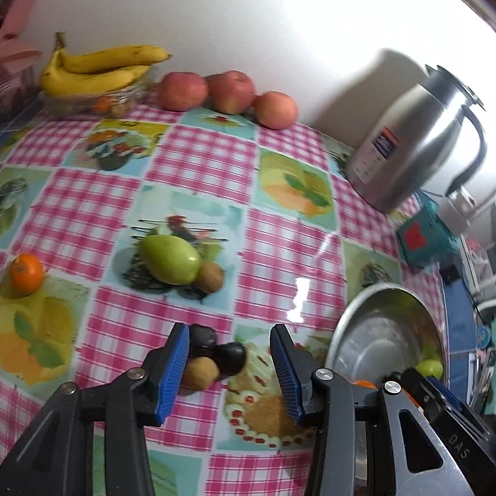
If this picture were rotated 90 degrees counterclockwise, which of the green fruit at 168,257 or the steel kettle would be further left? Return JSON.
Answer: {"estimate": "the steel kettle"}
As the camera sees it, on which side, left or right, is the orange at 25,268 free to be touched without a sideways swipe also catching the small brown fruit at 211,275? Return JSON.
Answer: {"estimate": "left"}
If this photo were flipped vertically, which side would the green fruit at 168,257 be on, left or right? Return JSON.
Answer: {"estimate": "left"}
Which way in the image should the green fruit at 168,257 be dragged so it ends up nearer the steel kettle, right or left? Return JSON.
Answer: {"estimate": "right"}
Does nudging the orange at 25,268 on its right side, as the camera sees it, move it closer or farther, relative to the steel kettle? Return JSON.
Answer: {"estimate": "farther"}
